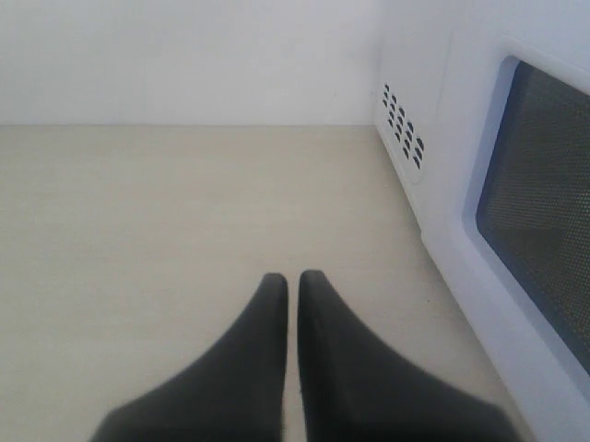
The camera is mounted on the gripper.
I'd like the distance from the camera to the spot at (28, 358). Use a full sentence.
The distance from the camera to the spot at (28, 358) is 31.1 cm.
I'd like the distance from the camera to the spot at (325, 232). Use a full sentence.
The distance from the camera to the spot at (325, 232) is 43.8 cm.
I'd like the distance from the camera to the spot at (501, 209). Use a full sentence.
The distance from the camera to the spot at (501, 209) is 29.7 cm.
I'd like the distance from the camera to the spot at (363, 355). Use a full sentence.
The distance from the camera to the spot at (363, 355) is 7.5 cm.
I'd like the distance from the camera to the spot at (382, 67). Use a full sentence.
The distance from the camera to the spot at (382, 67) is 59.8 cm.
I'd like the distance from the camera to the spot at (24, 199). Use a full sentence.
The distance from the camera to the spot at (24, 199) is 48.2 cm.
Depth to the spot at (348, 388), please. Use a full sentence.
In this image, the depth of the spot at (348, 388) is roughly 6.3 cm.
If I drew a straight line from the spot at (325, 232) to the spot at (382, 67), how long would it be? Use a full sentence.
The Euclidean distance from the spot at (325, 232) to the spot at (382, 67) measures 27.4 cm.
